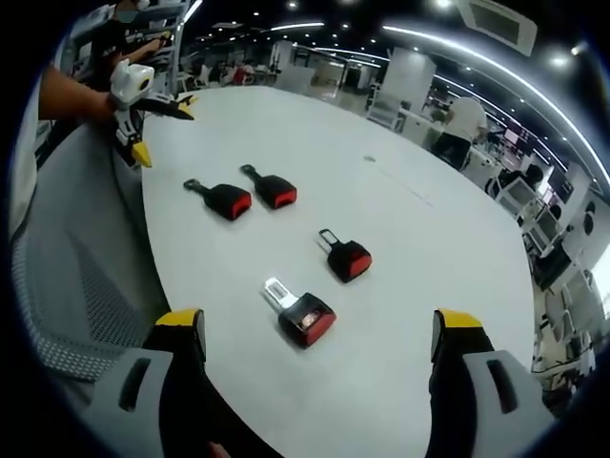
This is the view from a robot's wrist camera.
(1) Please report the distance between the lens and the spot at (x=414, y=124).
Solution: The depth is 229.5 cm.
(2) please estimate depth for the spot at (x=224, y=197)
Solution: I'd estimate 31.0 cm.
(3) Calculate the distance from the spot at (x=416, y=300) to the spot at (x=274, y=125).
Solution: It's about 74.7 cm.
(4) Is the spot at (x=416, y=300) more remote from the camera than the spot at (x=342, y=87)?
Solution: No
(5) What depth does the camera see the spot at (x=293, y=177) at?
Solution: That's 46.5 cm.
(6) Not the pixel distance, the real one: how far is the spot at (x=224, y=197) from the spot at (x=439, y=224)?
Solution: Somewhere around 53.7 cm.
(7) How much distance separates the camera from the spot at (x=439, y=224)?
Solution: 48.5 cm.
